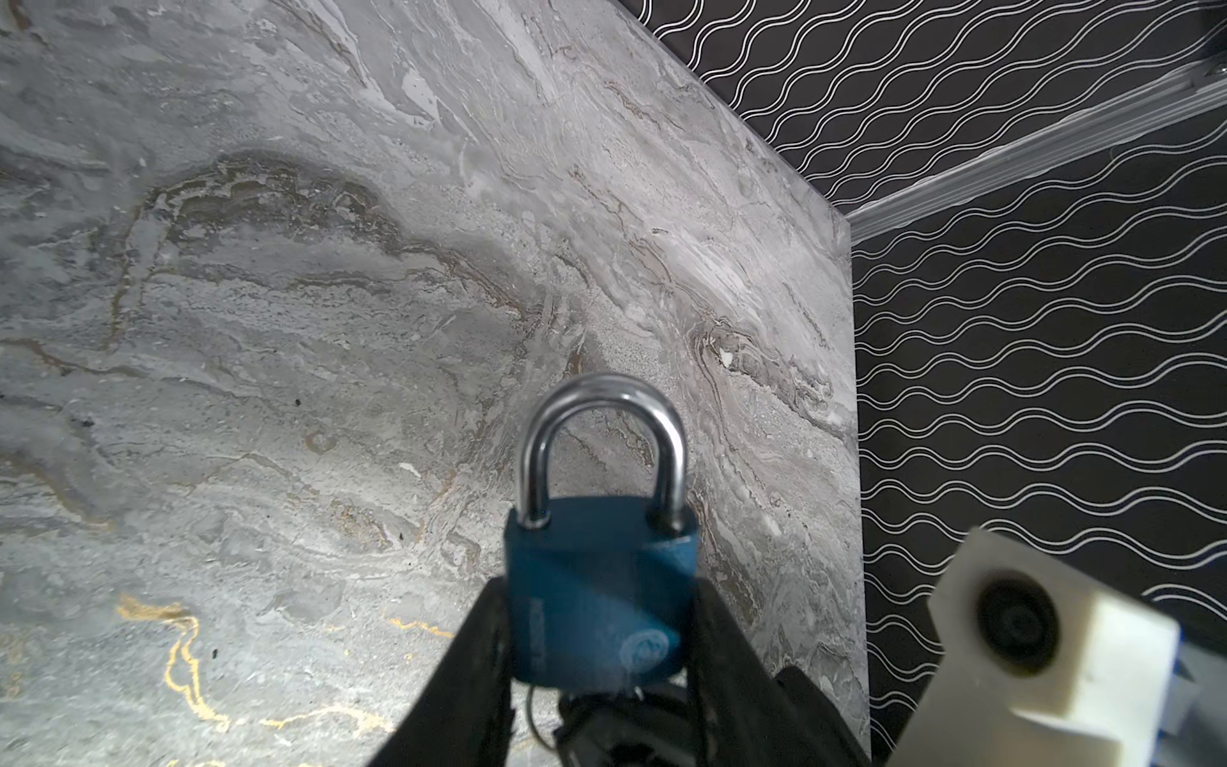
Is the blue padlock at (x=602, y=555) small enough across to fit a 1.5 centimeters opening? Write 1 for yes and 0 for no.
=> 0
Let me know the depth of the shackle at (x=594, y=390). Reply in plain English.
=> The shackle at (x=594, y=390) has a depth from the camera of 8.2 centimeters.
